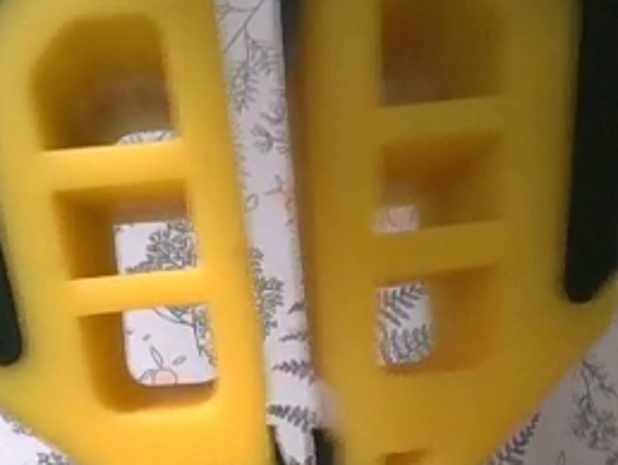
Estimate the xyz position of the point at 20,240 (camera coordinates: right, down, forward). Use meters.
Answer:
(-0.023, 0.001, 0.074)

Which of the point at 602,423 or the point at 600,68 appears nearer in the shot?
the point at 600,68

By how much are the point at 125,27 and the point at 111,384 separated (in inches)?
1.21

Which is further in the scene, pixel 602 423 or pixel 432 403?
pixel 602 423

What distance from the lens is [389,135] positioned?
7.5 centimetres

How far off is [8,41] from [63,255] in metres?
0.02

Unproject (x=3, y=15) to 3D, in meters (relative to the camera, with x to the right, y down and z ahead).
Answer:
(-0.023, -0.016, 0.070)

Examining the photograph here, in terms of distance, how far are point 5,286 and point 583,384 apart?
1.011 ft

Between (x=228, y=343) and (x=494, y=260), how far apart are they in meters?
0.02

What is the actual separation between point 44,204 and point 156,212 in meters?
0.01

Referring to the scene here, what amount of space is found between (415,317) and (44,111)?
296 millimetres

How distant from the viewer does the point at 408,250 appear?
79mm

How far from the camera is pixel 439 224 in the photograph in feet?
0.29

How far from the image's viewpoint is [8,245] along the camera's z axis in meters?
0.07

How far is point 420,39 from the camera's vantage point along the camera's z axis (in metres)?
0.08

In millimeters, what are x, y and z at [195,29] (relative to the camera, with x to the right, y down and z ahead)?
(-9, -15, 71)

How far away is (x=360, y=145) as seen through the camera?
0.247ft

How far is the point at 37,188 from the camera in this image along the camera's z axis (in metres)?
0.07

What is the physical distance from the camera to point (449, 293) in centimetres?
8.8

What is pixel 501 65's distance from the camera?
2.98 inches

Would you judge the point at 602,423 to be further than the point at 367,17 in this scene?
Yes
